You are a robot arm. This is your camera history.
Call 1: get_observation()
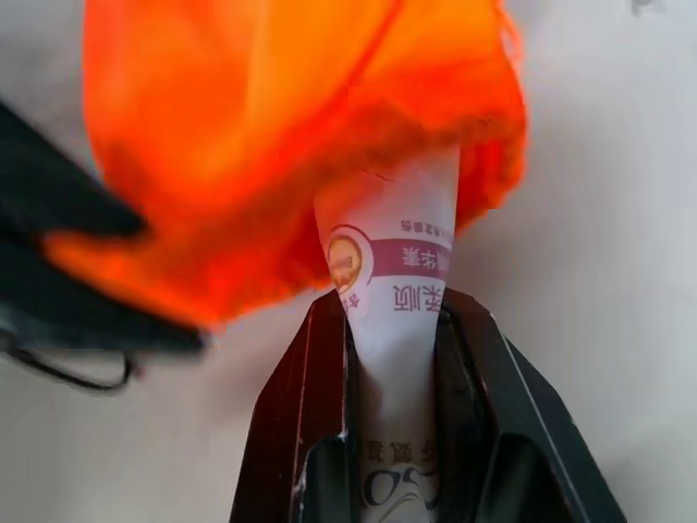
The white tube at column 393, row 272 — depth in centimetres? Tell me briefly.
6.5 cm, roughly.
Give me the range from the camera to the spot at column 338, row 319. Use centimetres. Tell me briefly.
Looks like 7.3 cm.
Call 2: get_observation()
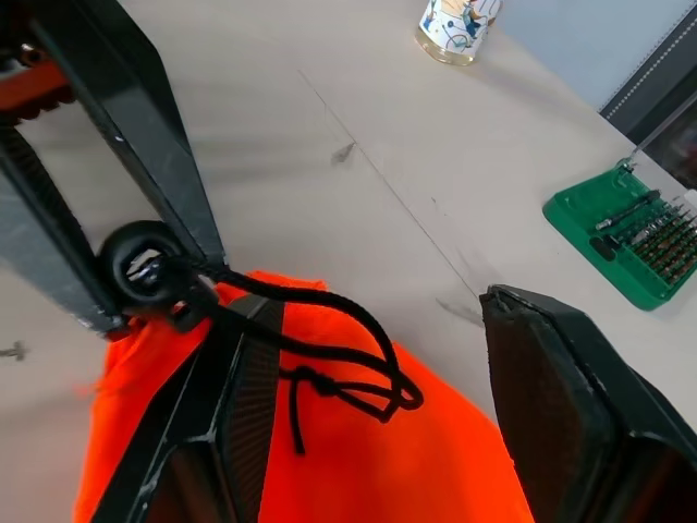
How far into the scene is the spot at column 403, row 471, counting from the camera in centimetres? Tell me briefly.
About 14.0 cm from the camera.
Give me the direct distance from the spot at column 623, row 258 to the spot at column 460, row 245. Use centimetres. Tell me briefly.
My estimate is 13.5 cm.
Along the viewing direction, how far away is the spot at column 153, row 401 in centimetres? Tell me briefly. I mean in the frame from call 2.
6.4 cm from the camera.
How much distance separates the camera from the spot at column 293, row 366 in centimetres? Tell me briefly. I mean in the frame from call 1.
Maybe 6.5 cm.
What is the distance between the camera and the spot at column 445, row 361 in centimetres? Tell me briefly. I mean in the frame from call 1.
The depth is 6.5 cm.
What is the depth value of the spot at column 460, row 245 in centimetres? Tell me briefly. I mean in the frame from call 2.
Close to 27.4 cm.
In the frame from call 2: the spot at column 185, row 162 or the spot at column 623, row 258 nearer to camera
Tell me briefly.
The closer one is the spot at column 185, row 162.
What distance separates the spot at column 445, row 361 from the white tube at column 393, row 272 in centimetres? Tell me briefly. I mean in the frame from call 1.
Best guess: 1.6 cm.
